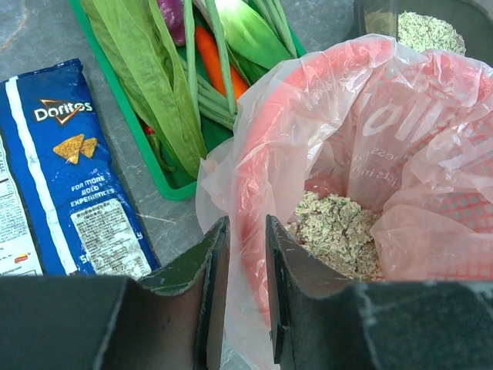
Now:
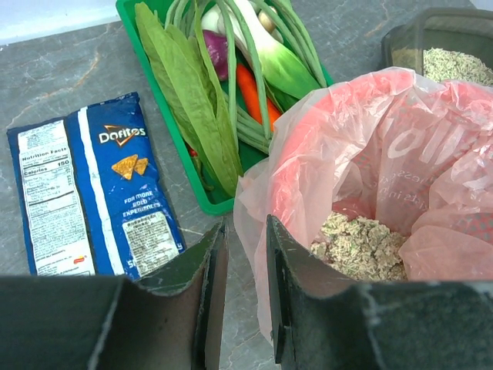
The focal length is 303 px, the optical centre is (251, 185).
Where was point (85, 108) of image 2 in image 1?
[14, 78]
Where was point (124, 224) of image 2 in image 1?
[73, 215]
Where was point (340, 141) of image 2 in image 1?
[313, 121]
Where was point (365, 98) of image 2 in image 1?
[341, 71]
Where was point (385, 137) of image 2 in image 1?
[361, 114]
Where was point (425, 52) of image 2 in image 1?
[399, 16]
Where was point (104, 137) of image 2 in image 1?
[41, 114]
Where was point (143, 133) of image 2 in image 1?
[89, 109]
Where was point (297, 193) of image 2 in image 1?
[266, 185]
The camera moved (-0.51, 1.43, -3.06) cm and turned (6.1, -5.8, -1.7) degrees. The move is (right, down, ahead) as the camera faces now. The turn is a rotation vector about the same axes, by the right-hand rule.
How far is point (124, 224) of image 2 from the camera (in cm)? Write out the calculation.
In image 1: (73, 215)
Lens distortion: small
Without the rotation = (73, 215) rotated by (-6.1, 5.8, 1.7) degrees = (109, 241)
Shift in y = 241 - 224 = 17 px
Pixels from centre = 241 - 185 = 56 px
Depth = (focal length * move down - pixels from centre * move ahead) / shift = (303 * 1.43 - 56 * (-3.06)) / 17 = (433.29 - (-171.36)) / 17 = 604.65 / 17 = 35.6 cm
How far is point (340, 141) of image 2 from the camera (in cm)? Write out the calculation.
In image 1: (313, 121)
Lens distortion: small
Without the rotation = (313, 121) rotated by (-6.1, 5.8, 1.7) degrees = (346, 155)
Shift in y = 155 - 141 = 14 px
Pixels from centre = 155 - 185 = -30 px
Depth = (focal length * move down - pixels from centre * move ahead) / shift = (303 * 1.43 - (-30) * (-3.06)) / 14 = (433.29 - 91.8) / 14 = 341.49 / 14 = 24.4 cm
